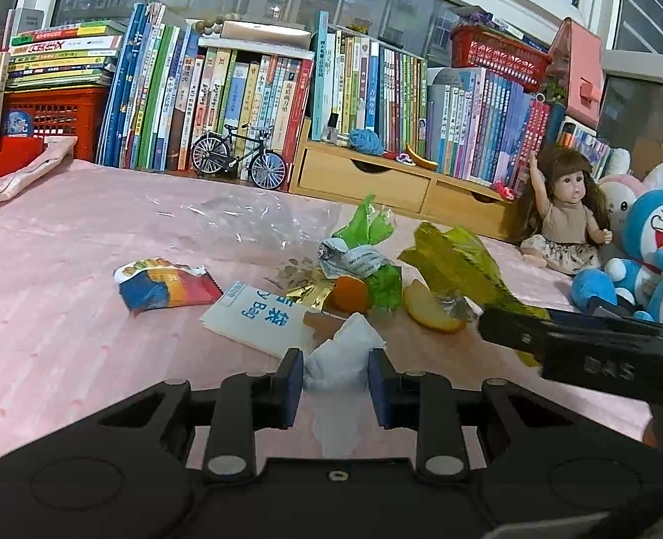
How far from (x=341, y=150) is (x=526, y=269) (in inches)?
14.80

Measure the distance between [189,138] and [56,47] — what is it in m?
0.33

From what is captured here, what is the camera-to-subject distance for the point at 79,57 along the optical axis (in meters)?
0.45

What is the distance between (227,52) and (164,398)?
24.76 inches

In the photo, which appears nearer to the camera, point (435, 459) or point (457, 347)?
point (435, 459)

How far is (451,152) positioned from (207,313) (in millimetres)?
565

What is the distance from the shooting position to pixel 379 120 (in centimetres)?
66.8

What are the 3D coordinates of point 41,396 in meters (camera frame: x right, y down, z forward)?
(-0.165, 0.072, 0.154)

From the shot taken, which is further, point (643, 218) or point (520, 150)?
point (520, 150)

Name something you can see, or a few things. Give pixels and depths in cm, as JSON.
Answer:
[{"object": "pink bed", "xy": [66, 312], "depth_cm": 21.8}, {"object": "crumpled white tissue", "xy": [341, 352], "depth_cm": 14.5}, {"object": "colourful wrapper", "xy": [165, 285], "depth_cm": 25.6}]

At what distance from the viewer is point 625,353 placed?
0.11 meters

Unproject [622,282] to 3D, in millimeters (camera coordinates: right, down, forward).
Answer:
(475, 22, 470)

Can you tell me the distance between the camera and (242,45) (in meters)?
0.54

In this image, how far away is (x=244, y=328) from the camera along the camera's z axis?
261 millimetres

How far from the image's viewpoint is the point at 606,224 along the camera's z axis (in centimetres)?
56.0

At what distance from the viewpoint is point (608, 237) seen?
51.0 centimetres

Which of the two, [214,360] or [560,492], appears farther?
[214,360]

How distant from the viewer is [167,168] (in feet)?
2.01
